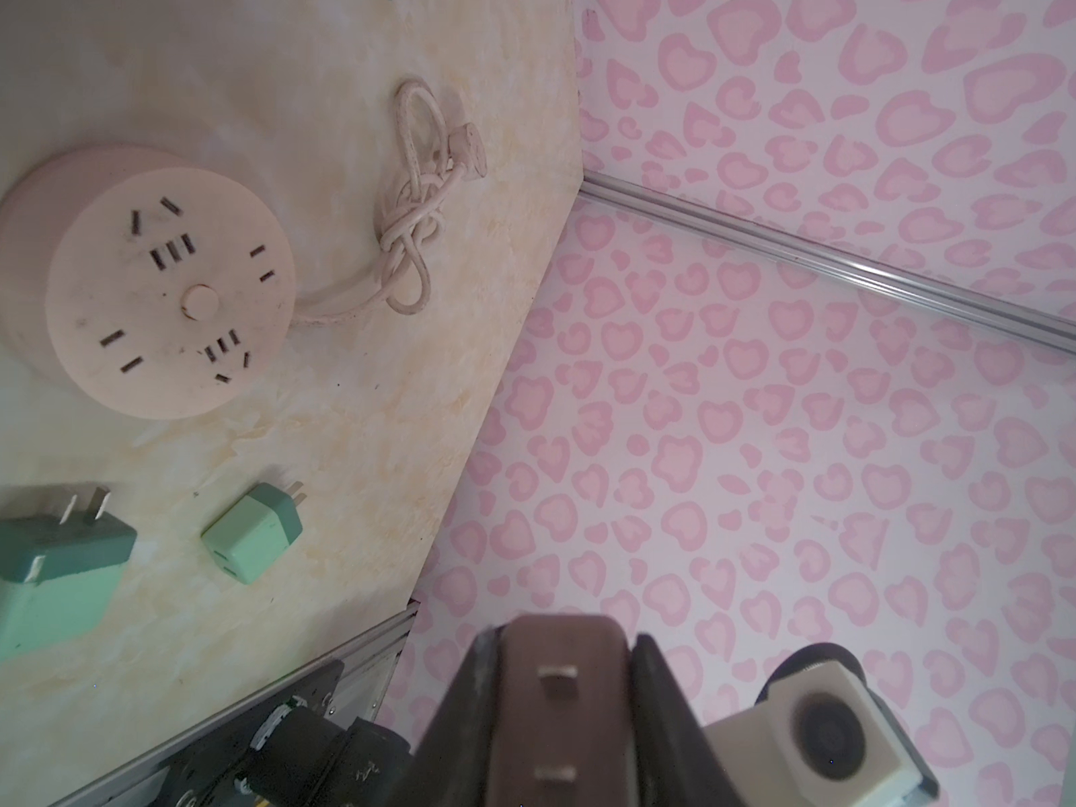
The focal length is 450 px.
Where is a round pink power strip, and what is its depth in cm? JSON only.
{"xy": [162, 294], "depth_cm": 17.6}
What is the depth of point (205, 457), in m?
0.253
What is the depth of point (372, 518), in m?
0.458
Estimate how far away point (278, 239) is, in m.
0.215
